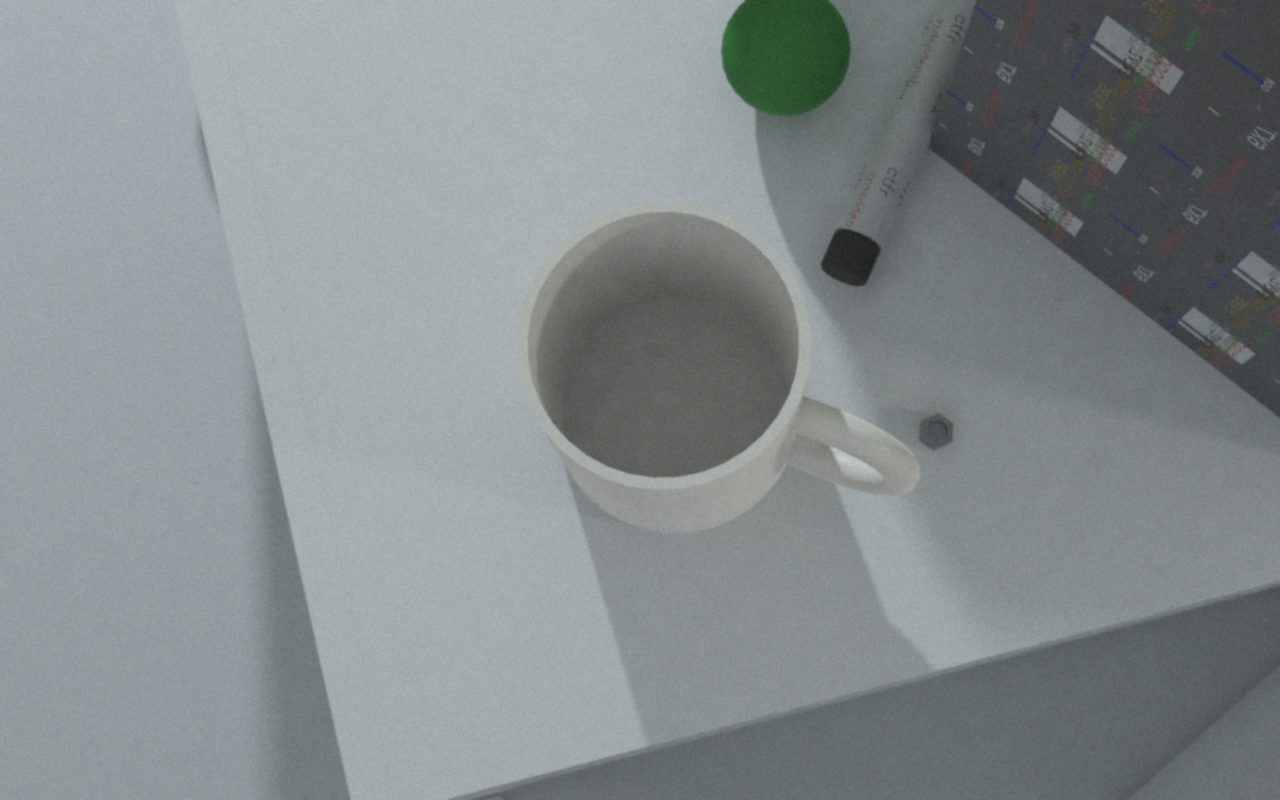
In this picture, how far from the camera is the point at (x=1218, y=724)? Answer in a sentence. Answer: Its depth is about 0.805 metres.
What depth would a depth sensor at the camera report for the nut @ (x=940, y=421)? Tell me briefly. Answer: Estimated at 0.556 metres.
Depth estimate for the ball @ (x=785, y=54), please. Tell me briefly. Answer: About 0.545 metres from the camera.
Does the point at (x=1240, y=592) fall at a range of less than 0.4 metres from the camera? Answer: no
